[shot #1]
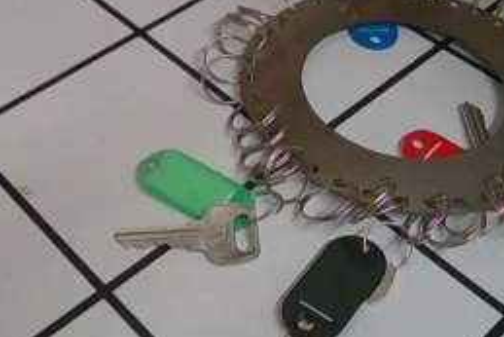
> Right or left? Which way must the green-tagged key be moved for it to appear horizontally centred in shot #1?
right
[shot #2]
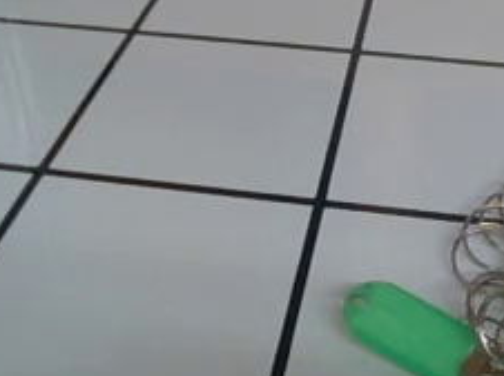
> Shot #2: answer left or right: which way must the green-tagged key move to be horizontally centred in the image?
left
